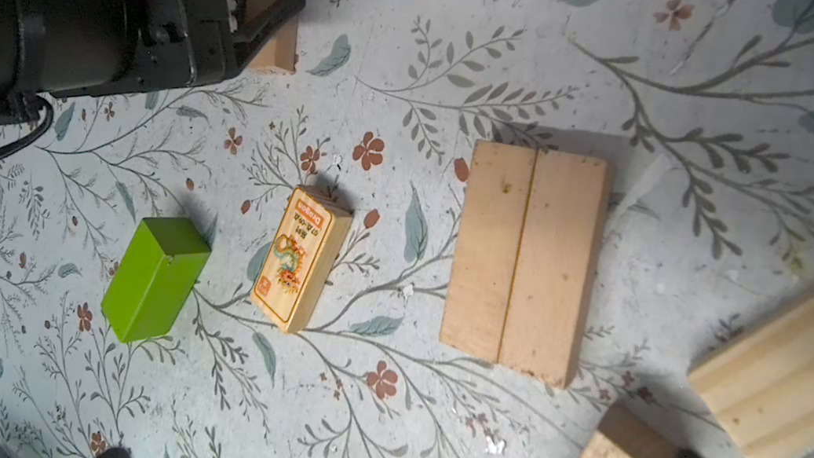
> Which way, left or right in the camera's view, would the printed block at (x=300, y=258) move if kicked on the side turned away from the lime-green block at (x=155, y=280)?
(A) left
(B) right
A
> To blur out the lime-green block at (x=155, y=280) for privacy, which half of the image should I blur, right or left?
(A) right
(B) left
B
